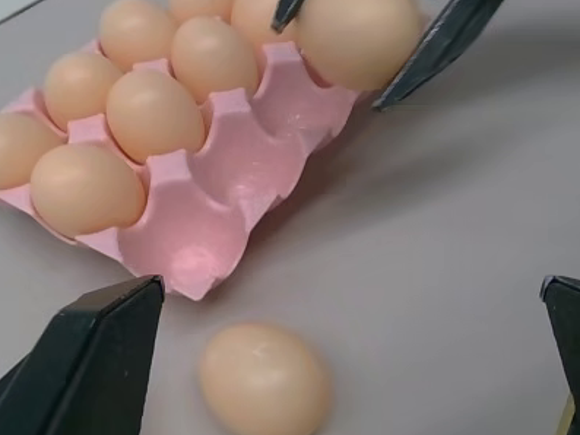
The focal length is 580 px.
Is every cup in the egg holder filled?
No, some of the cups are empty.
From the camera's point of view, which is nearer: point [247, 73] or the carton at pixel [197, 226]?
carton at pixel [197, 226]
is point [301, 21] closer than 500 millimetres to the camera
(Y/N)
Y
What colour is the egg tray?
Pink
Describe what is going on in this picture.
A tray of eggs sits on a plain grey surface, and another egg lies loose on the surface near the camera. At the top, a dark gripper is holding an egg beside the tray. The dark jaws of the camera's own gripper show at the left and right edges.
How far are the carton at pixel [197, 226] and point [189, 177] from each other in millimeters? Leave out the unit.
20
